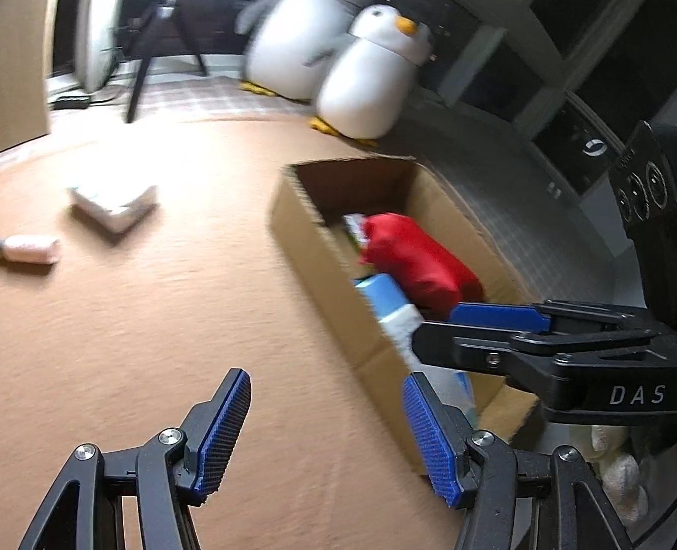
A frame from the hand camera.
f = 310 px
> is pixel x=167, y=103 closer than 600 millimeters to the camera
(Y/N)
Y
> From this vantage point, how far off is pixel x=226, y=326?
207 millimeters.
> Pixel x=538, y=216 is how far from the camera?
Maybe 641 millimeters.
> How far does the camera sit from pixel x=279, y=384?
199 millimeters or so.
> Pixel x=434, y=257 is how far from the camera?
Depth: 241 millimeters.
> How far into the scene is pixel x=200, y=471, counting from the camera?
65 millimeters or so.
